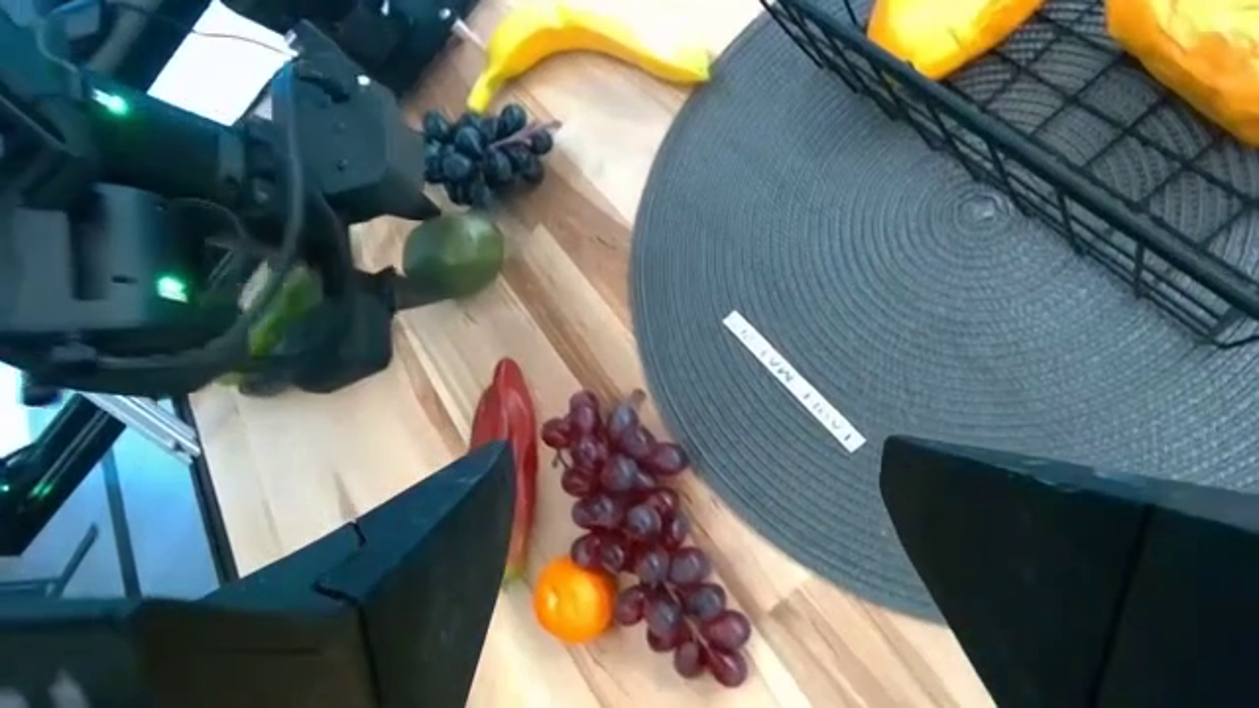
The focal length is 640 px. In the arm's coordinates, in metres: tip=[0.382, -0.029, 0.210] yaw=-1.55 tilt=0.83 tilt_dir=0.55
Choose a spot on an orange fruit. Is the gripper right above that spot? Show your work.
Orange fruit: at (575, 592)
Going straight down, the gripper lands at: (901, 534)
Error right in the picture ≈ -0.156 m
Error up in the picture ≈ -0.027 m
Picture right, in the arm's axes = (cos(yaw), sin(yaw)) = (cos(-1.55), sin(-1.55)) = (0.021, -1.000)
Picture up, in the arm's axes = (-sin(yaw), cos(yaw)) = (1.000, 0.021)
Move = error right × picture right + error up × picture up = -0.156 × (0.021, -1.000) + (-0.027) × (1.000, 0.021) = (-0.030, 0.155) m
Target = tip + move = (0.382, -0.029) + (-0.030, 0.155) = (0.352, 0.126) m
Length of the move = √((-0.030)² + 0.155²) = 0.158 m
Lined up (within 0.02 m)? 0.158 ≥ 0.02, so no
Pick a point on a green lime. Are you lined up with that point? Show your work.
Green lime: at (453, 252)
Going straight down, the gripper lands at: (901, 534)
Error right in the picture ≈ -0.243 m
Error up in the picture ≈ 0.180 m
Picture right, in the arm's axes = (cos(yaw), sin(yaw)) = (cos(-1.55), sin(-1.55)) = (0.021, -1.000)
Picture up, in the arm's axes = (-sin(yaw), cos(yaw)) = (1.000, 0.021)
Move = error right × picture right + error up × picture up = -0.243 × (0.021, -1.000) + 0.180 × (1.000, 0.021) = (0.175, 0.247) m
Target = tip + move = (0.382, -0.029) + (0.175, 0.247) = (0.557, 0.218) m
Length of the move = √(0.175² + 0.247²) = 0.303 m
Lined up (within 0.02 m)? 0.303 ≥ 0.02, so no
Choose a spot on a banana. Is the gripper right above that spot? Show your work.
Banana: at (539, 30)
Going straight down, the gripper lands at: (901, 534)
Error right in the picture ≈ -0.190 m
Error up in the picture ≈ 0.343 m
Picture right, in the arm's axes = (cos(yaw), sin(yaw)) = (cos(-1.55), sin(-1.55)) = (0.021, -1.000)
Picture up, in the arm's axes = (-sin(yaw), cos(yaw)) = (1.000, 0.021)
Move = error right × picture right + error up × picture up = -0.190 × (0.021, -1.000) + 0.343 × (1.000, 0.021) = (0.339, 0.197) m
Target = tip + move = (0.382, -0.029) + (0.339, 0.197) = (0.721, 0.168) m
Length of the move = √(0.339² + 0.197²) = 0.392 m
Lined up (within 0.02 m)? 0.392 ≥ 0.02, so no
